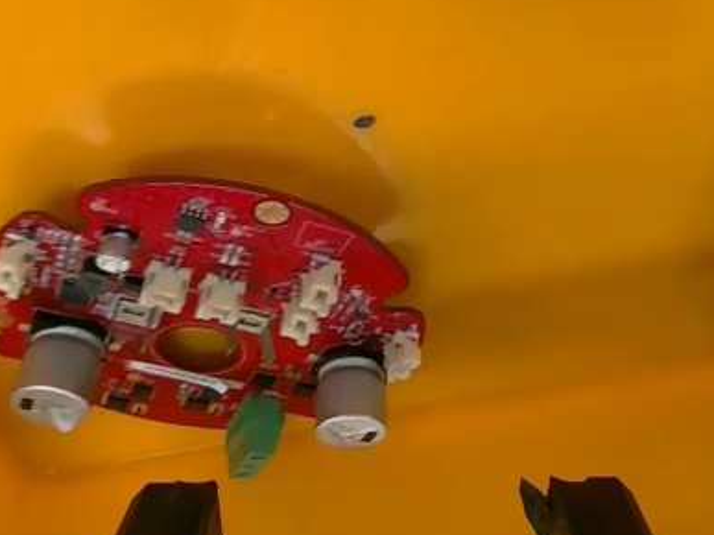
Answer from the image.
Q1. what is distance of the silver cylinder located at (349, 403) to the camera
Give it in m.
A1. 0.155 m, roughly.

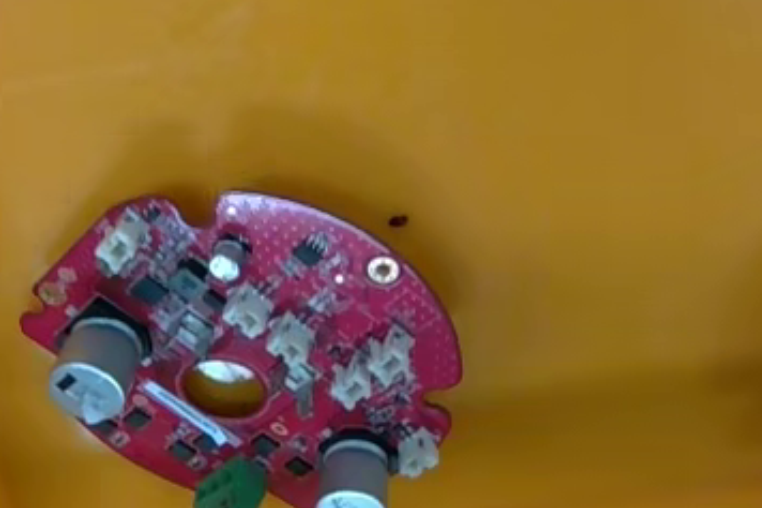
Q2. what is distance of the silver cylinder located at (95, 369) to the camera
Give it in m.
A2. 0.164 m, roughly.

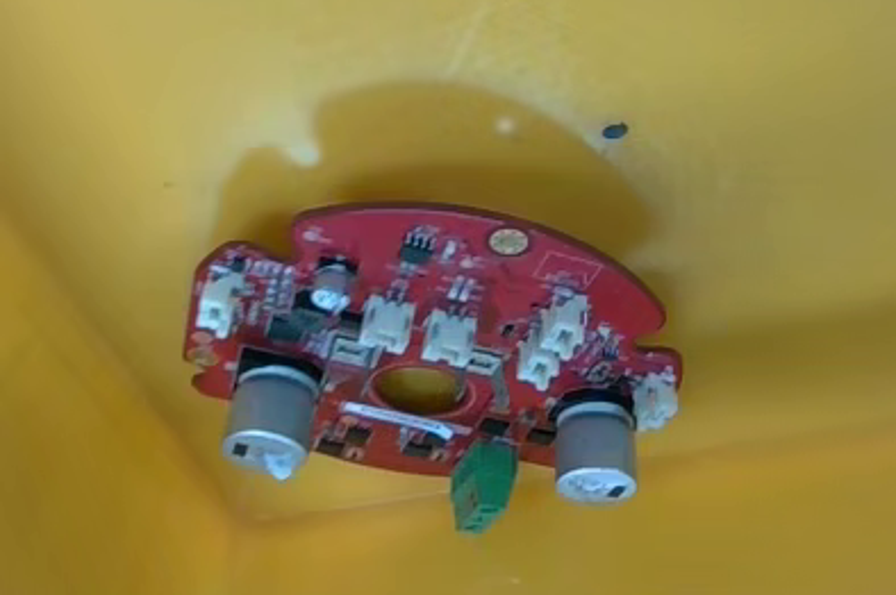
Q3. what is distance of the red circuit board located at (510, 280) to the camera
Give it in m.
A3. 0.150 m, roughly.

